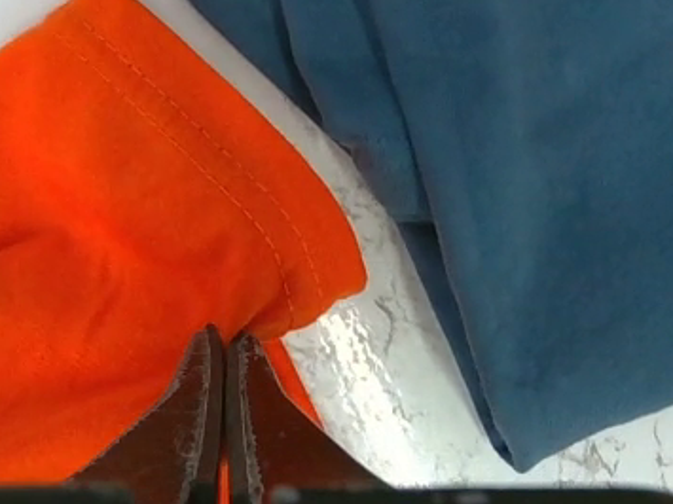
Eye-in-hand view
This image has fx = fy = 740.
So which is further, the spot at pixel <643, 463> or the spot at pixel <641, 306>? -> The farther one is the spot at pixel <643, 463>.
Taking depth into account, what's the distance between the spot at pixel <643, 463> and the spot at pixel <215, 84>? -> Estimated: 15 cm.
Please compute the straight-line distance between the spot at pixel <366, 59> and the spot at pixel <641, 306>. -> I'd say 8 cm.
